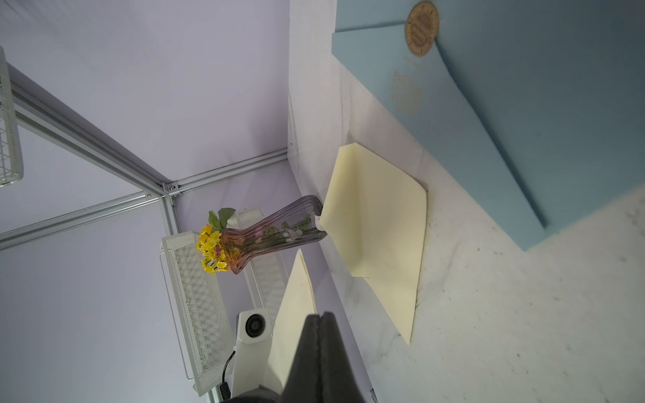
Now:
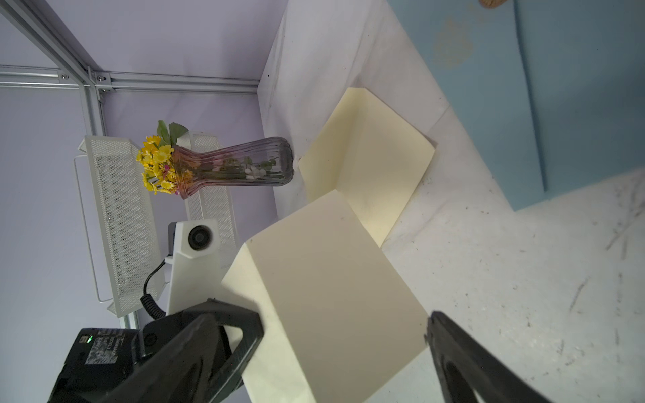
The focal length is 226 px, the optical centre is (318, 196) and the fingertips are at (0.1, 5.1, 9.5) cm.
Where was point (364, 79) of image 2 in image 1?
[354, 134]
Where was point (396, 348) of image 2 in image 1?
out of view
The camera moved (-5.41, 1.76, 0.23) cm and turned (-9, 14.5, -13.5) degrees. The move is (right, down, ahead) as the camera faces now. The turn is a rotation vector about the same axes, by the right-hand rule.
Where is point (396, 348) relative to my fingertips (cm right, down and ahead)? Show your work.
Match in image 1: out of view, so can't triangulate
Depth by eye: about 11.9 cm
Right of the camera: about 4.1 cm
Down from the camera: about 7.5 cm
Offset = (right, down, depth) - fingertips = (4.1, 7.5, 11.9) - (0.1, 5.1, 9.5) = (4.0, 2.4, 2.4) cm
Would the fingertips close on that exact spot? no
